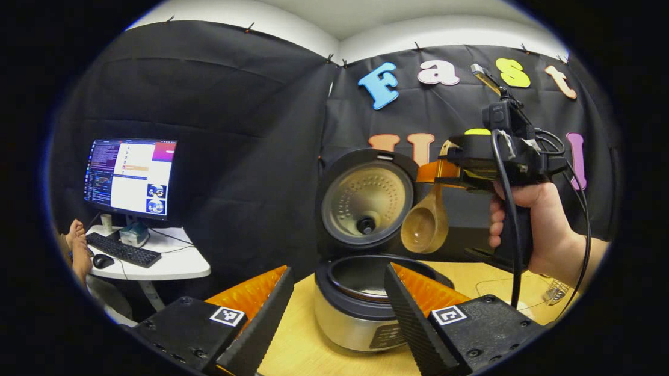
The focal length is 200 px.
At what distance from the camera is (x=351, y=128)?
3.156ft

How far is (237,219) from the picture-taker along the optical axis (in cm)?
77.9

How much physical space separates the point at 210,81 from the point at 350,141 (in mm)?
786

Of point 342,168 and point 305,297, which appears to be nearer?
point 342,168

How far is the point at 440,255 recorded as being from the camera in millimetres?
657

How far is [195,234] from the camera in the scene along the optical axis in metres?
0.667

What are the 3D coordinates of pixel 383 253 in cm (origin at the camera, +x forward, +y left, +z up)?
(39.1, -10.7, -16.5)

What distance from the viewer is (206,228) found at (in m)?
0.698

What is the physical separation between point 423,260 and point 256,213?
2.548ft

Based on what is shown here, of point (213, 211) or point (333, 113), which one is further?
point (333, 113)

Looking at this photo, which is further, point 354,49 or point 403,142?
point 354,49

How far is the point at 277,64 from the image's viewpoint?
31.96 inches

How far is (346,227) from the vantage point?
1.195 feet

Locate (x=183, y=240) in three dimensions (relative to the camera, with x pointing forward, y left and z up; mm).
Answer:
(486, 523, -206)

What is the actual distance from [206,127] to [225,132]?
9.7cm

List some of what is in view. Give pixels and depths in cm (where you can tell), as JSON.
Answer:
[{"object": "desk", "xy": [319, 342]}, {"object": "spoon", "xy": [425, 225]}, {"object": "cooker", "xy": [355, 312], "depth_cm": 17.9}]

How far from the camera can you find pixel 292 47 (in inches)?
33.42

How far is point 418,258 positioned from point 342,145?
2.339 feet
